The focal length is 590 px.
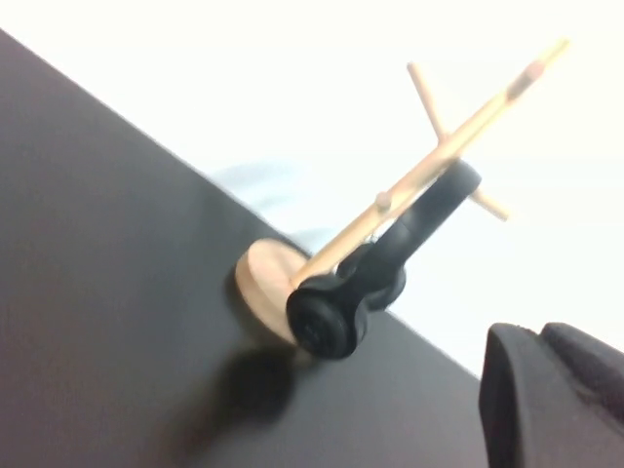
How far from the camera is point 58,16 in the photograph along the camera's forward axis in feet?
1.795

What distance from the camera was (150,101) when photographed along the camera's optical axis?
0.576 meters

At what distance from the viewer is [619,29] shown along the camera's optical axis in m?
0.533

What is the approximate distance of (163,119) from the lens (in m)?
0.583

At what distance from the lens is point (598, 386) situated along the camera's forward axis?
0.285 ft

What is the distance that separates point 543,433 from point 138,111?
1.845 feet

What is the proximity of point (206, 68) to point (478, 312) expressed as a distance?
0.391 meters

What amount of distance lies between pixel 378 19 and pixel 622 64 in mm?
228

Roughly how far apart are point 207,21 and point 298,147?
5.66 inches

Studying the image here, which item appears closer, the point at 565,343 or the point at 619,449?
the point at 619,449

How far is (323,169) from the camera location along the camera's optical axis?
60.1 centimetres

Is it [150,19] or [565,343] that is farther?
[150,19]

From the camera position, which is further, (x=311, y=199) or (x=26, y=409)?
(x=311, y=199)

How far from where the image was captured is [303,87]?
56.7cm

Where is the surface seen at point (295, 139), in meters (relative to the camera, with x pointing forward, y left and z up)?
(0.590, 0.010, 0.102)

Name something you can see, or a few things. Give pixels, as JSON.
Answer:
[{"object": "headphones", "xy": [327, 316]}, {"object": "stand", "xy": [429, 166]}]

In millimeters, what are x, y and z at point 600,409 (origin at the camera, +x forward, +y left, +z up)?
(82, -40, -23)

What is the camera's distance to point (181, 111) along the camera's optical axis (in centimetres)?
58.0
